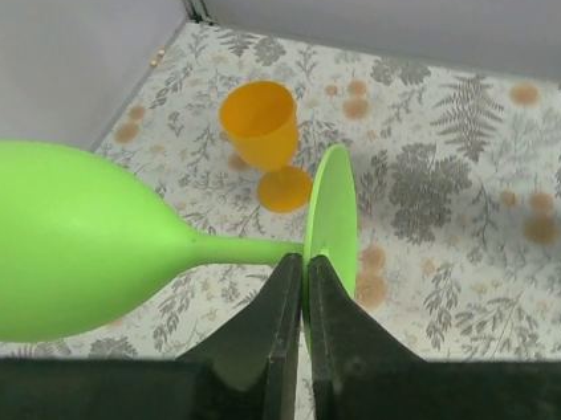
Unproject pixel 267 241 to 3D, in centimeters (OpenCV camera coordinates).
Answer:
(-0.4, 1.1, 17.9)

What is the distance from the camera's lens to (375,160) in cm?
69.9

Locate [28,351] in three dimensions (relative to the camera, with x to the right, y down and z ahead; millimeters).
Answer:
(-311, 175, 661)

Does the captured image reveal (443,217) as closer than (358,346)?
No

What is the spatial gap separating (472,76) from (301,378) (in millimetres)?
713

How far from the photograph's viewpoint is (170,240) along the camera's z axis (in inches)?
7.22

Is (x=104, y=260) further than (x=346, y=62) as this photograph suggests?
No

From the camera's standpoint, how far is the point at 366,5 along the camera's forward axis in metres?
0.799

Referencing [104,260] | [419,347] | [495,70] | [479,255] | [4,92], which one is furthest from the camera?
[495,70]

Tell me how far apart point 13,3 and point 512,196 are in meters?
0.664

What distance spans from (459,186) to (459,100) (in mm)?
147

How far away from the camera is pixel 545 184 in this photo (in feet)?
2.065

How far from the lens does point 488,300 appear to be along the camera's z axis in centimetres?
57.3

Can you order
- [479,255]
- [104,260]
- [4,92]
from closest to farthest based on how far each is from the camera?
[104,260], [479,255], [4,92]

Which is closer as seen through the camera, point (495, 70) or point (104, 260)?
point (104, 260)

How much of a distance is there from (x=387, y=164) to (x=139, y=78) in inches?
17.79

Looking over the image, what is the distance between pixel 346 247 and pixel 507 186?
522 millimetres

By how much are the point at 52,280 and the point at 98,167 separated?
45mm

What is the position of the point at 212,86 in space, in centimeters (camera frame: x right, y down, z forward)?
(-10.7, -19.8, 83.3)

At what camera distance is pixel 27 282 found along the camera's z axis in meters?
0.176

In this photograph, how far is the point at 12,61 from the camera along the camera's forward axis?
66.9 centimetres

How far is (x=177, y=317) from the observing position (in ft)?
2.106

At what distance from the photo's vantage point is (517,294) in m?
0.568
